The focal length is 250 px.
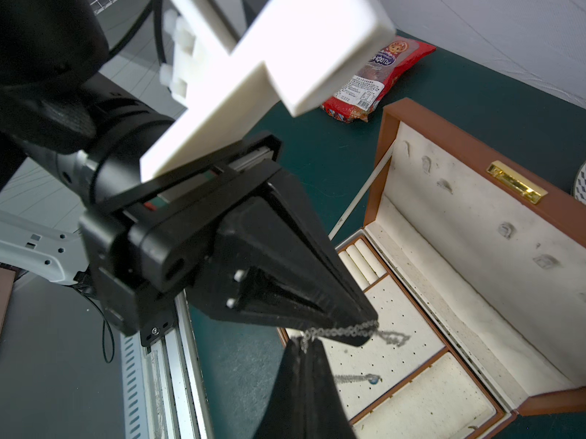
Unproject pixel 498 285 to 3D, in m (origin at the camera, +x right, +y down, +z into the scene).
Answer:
(0.189, 0.057, 0.222)

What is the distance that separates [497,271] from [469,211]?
5.9 cm

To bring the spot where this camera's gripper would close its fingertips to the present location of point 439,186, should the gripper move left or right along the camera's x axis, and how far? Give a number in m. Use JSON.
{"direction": "right", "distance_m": 0.131}

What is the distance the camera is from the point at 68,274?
1.124ft

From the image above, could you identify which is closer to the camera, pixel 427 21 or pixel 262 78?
pixel 262 78

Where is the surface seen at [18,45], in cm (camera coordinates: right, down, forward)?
(-10.3, -6.1, 9.5)

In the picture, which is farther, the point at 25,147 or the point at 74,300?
the point at 74,300

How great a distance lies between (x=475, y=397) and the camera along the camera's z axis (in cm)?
24.0

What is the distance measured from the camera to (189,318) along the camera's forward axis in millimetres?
452

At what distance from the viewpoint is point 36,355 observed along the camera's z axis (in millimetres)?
522

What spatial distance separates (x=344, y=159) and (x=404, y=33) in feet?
1.33

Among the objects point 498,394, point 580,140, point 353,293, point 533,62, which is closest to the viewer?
point 353,293

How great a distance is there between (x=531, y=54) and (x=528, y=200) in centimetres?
47.0

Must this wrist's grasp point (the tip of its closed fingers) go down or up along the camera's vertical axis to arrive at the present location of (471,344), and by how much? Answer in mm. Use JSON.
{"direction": "down", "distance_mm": 74}

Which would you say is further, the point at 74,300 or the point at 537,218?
the point at 74,300

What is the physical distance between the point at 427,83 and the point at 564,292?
487 mm

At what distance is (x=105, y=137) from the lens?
0.12 m

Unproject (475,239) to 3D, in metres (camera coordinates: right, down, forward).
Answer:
(0.165, 0.017, 0.217)

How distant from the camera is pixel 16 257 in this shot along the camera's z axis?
1.012 feet

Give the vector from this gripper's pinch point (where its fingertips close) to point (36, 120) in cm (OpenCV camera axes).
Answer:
(-11.6, -8.9, 1.4)

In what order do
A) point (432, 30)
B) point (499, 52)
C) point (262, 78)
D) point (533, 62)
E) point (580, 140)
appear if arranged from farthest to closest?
1. point (432, 30)
2. point (499, 52)
3. point (533, 62)
4. point (580, 140)
5. point (262, 78)

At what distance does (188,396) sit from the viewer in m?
0.38

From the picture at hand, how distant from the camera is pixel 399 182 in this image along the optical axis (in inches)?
10.60

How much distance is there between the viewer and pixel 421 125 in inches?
7.84

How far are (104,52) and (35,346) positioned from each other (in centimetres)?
68.7

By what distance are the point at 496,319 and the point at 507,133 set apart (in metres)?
0.33

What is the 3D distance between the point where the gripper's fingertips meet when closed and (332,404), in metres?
0.03
